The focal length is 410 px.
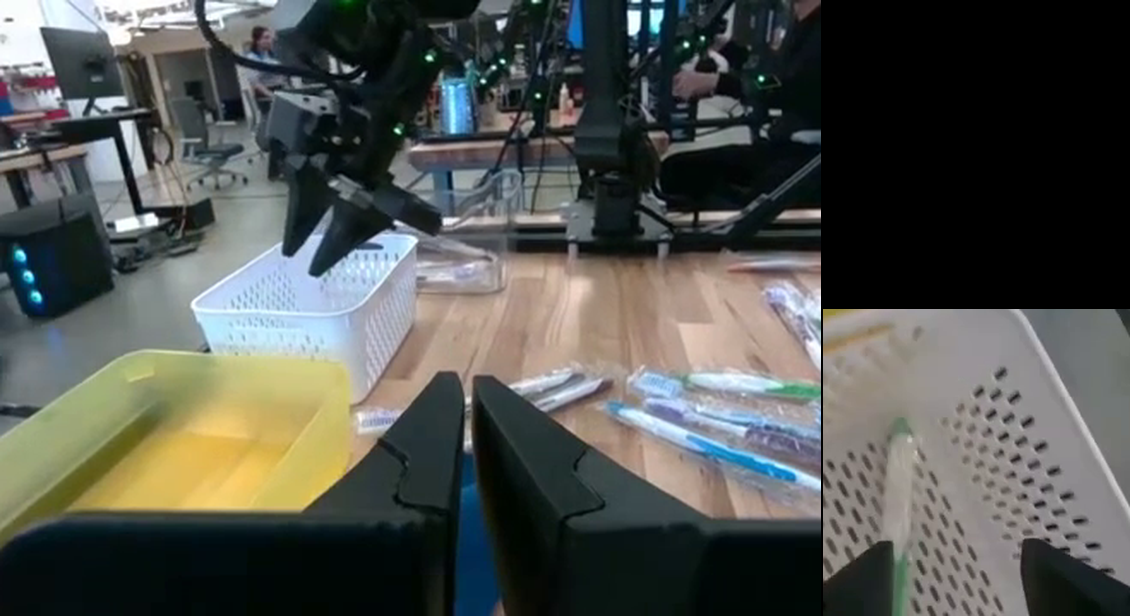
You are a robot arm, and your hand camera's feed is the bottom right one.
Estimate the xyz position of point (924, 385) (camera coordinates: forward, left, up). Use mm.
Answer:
(187, 24, 34)

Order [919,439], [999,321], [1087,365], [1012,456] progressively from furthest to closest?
[1087,365], [919,439], [1012,456], [999,321]

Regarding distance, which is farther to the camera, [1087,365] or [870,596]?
[1087,365]

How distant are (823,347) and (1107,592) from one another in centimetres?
10.5

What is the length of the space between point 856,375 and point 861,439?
0.160 ft

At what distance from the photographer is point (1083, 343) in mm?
1509

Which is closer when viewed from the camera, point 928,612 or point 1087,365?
point 928,612

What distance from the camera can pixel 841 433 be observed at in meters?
0.189

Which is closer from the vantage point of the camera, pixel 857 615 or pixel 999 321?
pixel 857 615

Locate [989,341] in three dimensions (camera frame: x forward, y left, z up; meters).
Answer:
(0.162, -0.004, 0.046)

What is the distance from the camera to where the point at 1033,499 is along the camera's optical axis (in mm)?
188

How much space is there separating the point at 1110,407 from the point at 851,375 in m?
1.440

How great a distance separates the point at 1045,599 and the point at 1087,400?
4.695 feet

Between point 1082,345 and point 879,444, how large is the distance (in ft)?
4.666

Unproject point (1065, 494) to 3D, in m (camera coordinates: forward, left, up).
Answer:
(0.179, -0.037, -0.014)

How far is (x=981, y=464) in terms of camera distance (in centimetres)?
20.5

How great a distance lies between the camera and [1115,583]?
0.264 ft

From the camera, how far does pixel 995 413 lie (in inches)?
7.29

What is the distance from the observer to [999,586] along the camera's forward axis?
0.694 ft

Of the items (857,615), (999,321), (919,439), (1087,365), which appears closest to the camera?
(857,615)

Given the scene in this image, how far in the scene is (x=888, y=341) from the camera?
0.475 ft

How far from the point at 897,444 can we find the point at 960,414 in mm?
34

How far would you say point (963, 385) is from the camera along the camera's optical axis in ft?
0.608
